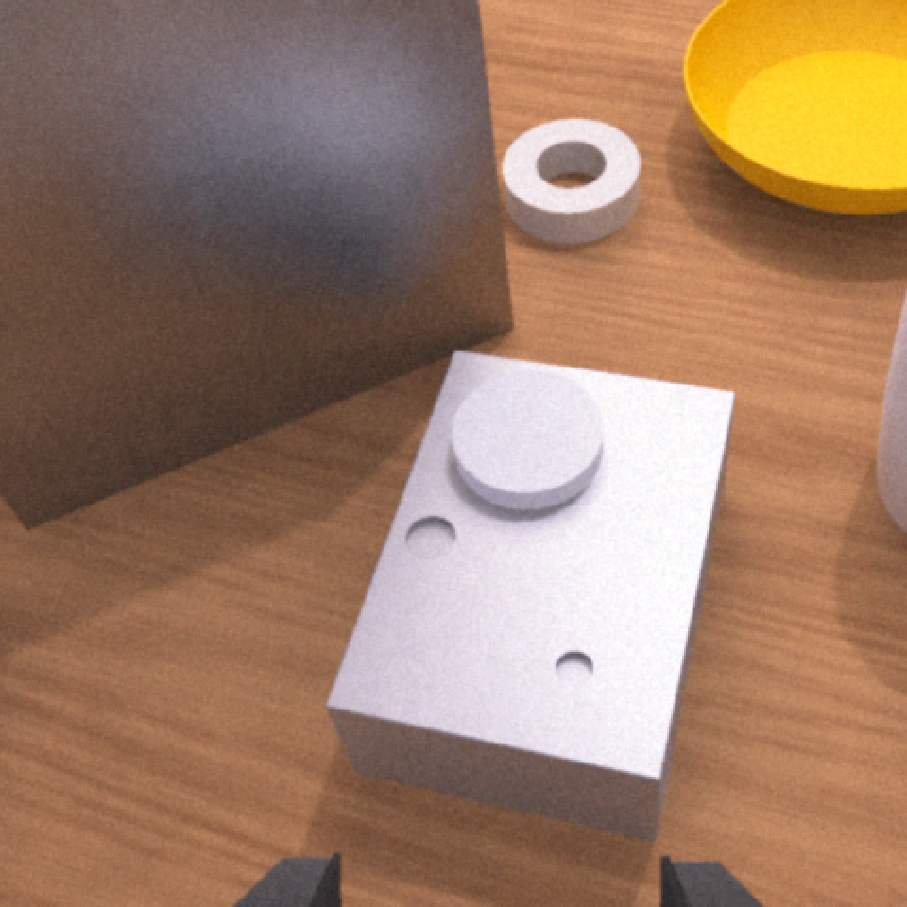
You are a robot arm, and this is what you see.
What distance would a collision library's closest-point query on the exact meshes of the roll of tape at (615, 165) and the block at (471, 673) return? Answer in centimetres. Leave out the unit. 11.3
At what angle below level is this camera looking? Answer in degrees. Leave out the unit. 54
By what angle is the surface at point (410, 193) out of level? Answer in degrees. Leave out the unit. 90
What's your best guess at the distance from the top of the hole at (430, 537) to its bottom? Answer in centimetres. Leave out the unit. 0.4
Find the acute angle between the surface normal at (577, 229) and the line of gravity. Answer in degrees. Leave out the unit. 90
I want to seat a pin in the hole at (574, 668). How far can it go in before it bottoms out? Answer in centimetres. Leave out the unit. 0.4
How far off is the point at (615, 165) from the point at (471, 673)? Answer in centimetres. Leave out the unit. 27.2
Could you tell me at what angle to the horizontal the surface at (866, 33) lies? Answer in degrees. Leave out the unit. 44
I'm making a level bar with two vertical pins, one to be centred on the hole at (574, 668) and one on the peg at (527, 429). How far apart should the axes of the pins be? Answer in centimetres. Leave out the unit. 8.4
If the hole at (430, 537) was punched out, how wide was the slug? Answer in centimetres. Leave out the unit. 1.7
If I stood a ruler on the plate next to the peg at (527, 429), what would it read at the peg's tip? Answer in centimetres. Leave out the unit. 1.0
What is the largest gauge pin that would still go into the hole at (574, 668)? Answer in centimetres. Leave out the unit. 1.2
